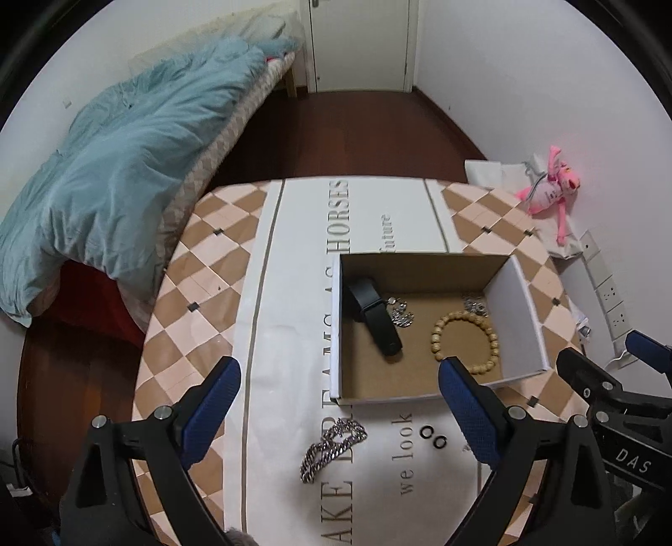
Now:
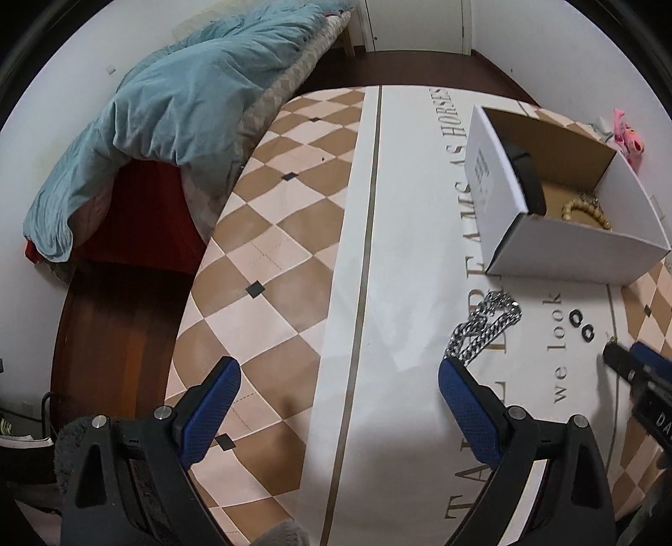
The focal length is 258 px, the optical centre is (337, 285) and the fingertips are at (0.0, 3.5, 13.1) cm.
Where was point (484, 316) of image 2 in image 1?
[333, 438]
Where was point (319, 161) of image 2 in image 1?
[216, 291]
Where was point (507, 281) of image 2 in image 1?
[357, 409]
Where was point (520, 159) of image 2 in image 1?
[373, 309]
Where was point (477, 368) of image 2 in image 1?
[327, 473]
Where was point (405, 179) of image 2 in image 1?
[281, 314]
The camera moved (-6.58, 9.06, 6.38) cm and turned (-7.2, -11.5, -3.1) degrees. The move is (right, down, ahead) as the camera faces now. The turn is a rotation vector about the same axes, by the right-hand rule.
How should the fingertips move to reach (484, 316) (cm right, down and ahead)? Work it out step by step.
Match in image 1: (333, 438)
Lens distortion: too large to triangulate
Depth ~ 15.2 cm
Right of the camera ~ 9.9 cm
Down from the camera ~ 2.1 cm
From the fingertips = (right, down, depth) - fingertips = (9.9, 2.1, 15.2) - (0.0, 3.5, 13.1) = (9.9, -1.4, 2.1) cm
Between the fingers? no
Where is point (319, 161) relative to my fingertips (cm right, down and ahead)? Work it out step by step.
Match in image 1: (216, 291)
Lens distortion: too large to triangulate
Depth ~ 24.4 cm
Right of the camera ~ -1.8 cm
Down from the camera ~ -12.7 cm
From the fingertips = (right, down, depth) - fingertips = (-1.8, -12.7, 24.4) - (0.0, 3.5, 13.1) = (-1.8, -16.2, 11.3) cm
Between the fingers? no
